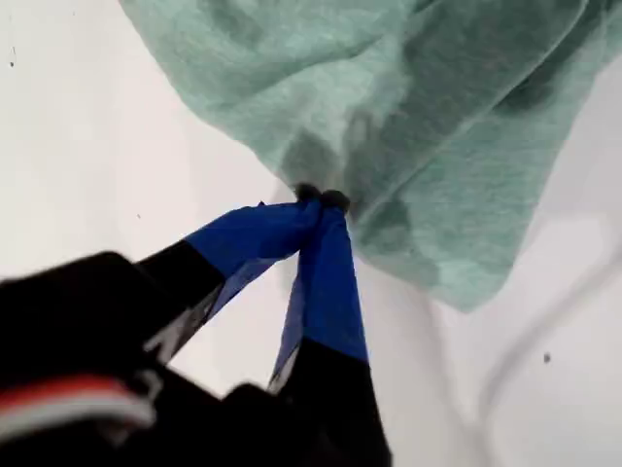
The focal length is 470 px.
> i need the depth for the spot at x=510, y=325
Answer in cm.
~17.3 cm
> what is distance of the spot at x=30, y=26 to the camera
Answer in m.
~0.275 m
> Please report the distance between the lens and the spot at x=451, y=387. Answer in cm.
~18.7 cm
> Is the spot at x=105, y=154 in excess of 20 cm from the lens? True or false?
true
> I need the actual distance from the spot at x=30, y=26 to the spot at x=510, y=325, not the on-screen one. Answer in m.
~0.295 m
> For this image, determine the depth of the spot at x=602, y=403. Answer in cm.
~16.1 cm
